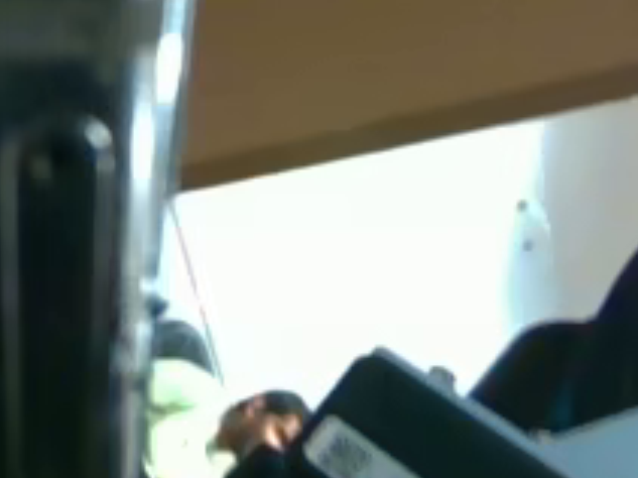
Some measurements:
point (x=588, y=276) distance from viewpoint:
3.16 metres
line length point (x=588, y=276) to point (x=334, y=225):
0.78 metres
point (x=436, y=119) to point (x=397, y=313) straight line:
2.18 metres
further back: point (x=276, y=107) or point (x=334, y=225):
point (x=334, y=225)
distance point (x=276, y=107) to point (x=198, y=125):
0.07 metres
distance camera to point (x=198, y=125):
0.89 metres
